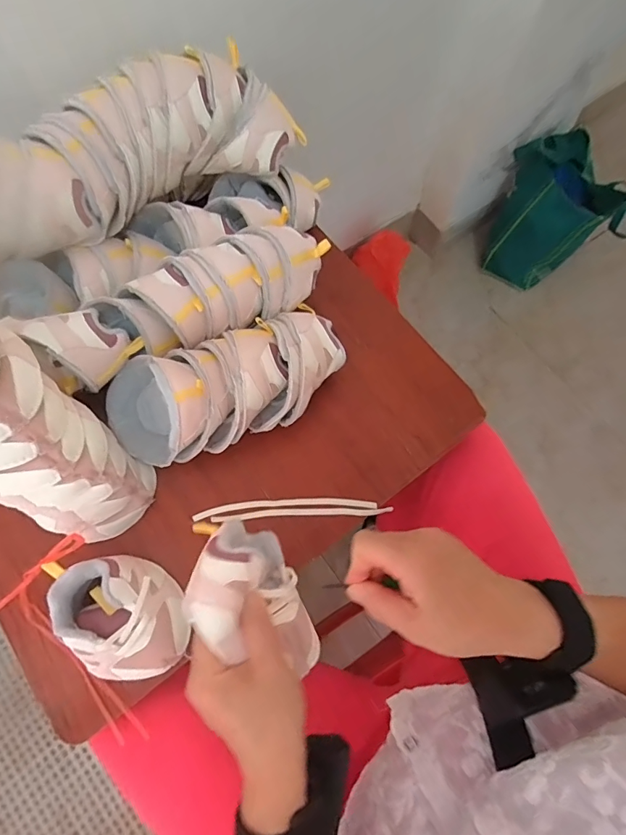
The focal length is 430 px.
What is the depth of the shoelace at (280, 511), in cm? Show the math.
Opposite edges: (197, 513), (392, 507)
Actual size ≈ 22.1 cm
Size in pixels = √((392 - 197)² + (513 - 507)²) = 195 px
Depth = focal length · actual size / size in pixels = 430 · 22.1 / 195 = 48.7 cm
